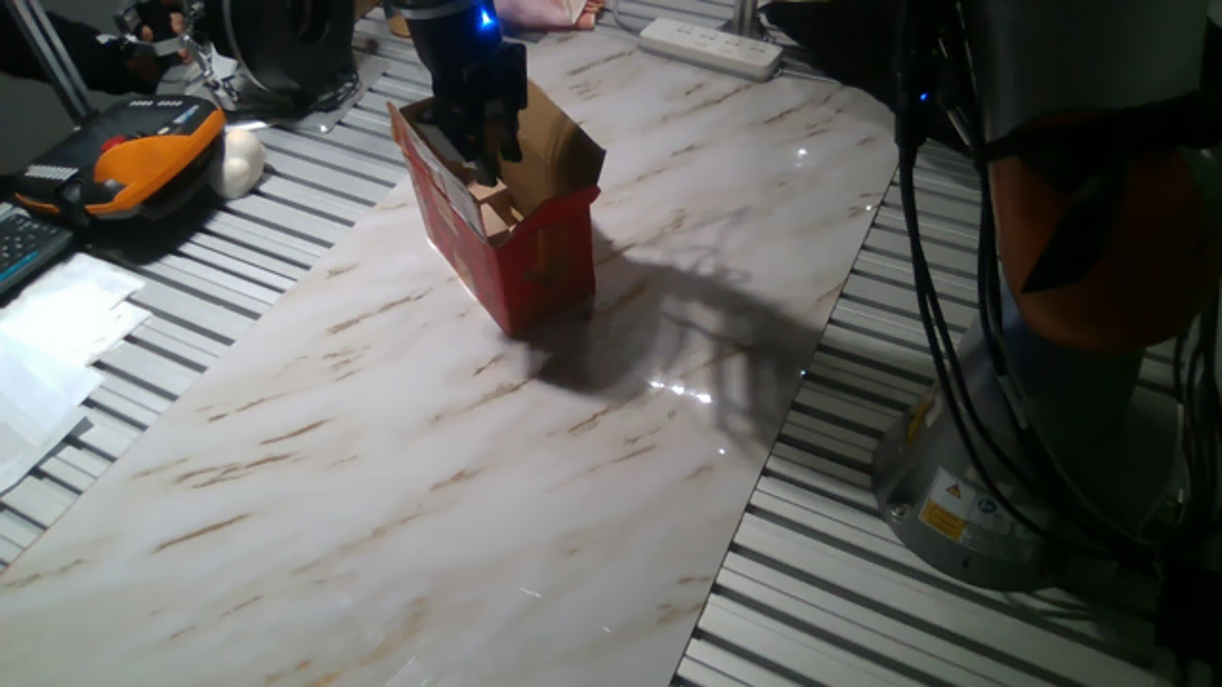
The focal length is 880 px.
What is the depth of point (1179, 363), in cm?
49.9
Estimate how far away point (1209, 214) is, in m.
0.465
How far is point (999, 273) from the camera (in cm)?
53.5
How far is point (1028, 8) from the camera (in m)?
0.464
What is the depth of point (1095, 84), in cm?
45.8
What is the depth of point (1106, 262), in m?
0.480
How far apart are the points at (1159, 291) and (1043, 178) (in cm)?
8.6
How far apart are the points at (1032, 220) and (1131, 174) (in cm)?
5.4
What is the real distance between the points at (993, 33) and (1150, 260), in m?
0.150
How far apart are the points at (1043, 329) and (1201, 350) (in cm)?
8.3
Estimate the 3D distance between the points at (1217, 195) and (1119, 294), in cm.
6.8
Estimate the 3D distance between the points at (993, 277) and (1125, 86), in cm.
13.3
